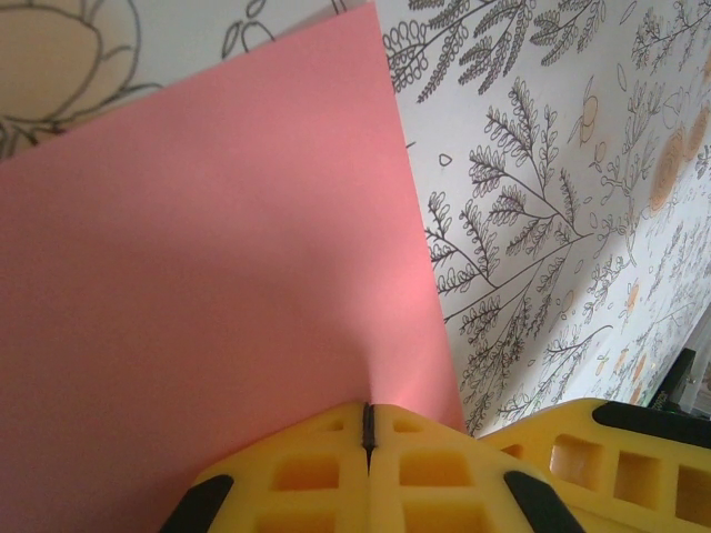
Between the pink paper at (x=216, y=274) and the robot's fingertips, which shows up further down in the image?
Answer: the robot's fingertips
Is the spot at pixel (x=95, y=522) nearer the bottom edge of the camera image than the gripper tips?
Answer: yes
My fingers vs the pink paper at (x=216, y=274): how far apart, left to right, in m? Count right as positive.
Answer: -0.022
